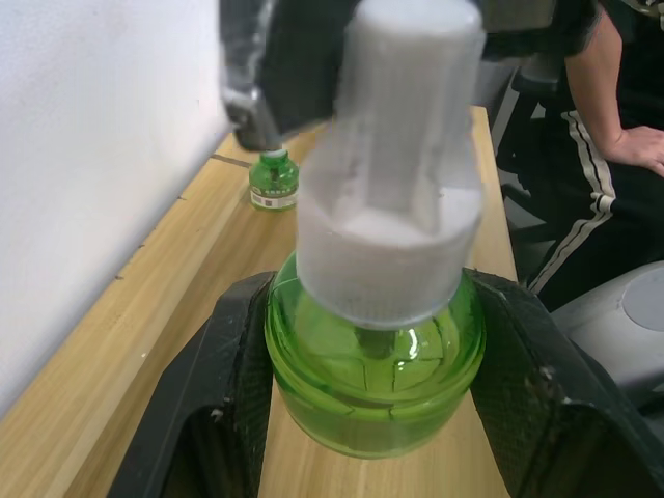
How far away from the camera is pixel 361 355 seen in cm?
6.7

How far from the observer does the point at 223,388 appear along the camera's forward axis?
2.32 inches

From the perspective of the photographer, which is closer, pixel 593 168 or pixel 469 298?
pixel 469 298

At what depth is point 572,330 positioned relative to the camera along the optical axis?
1.114 ft

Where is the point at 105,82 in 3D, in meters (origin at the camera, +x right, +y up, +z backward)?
(-0.147, 0.108, -0.268)

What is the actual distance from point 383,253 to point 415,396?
0.029 meters

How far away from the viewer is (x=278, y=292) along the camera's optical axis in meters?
0.076

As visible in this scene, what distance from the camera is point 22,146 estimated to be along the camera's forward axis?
21.6cm

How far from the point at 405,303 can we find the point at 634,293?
35.3 cm

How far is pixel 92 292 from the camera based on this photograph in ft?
0.940

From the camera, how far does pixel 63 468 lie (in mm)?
198

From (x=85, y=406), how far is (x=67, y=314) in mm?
72

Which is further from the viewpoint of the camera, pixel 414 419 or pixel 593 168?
pixel 593 168

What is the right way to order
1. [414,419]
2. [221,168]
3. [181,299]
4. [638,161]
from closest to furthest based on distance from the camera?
[414,419] → [181,299] → [221,168] → [638,161]

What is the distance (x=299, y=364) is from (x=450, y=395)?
0.088 ft

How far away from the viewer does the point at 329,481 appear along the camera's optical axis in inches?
7.71

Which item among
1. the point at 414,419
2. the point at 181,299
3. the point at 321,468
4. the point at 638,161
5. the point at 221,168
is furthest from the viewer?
the point at 638,161

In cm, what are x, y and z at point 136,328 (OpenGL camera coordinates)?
(-12.3, -5.2, -26.1)

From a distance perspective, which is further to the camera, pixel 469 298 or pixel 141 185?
pixel 141 185

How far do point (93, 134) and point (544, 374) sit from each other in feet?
0.958

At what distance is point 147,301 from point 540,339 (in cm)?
26.5

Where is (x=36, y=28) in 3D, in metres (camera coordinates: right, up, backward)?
(-0.153, 0.114, -0.214)

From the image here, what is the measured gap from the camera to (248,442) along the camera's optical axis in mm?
63
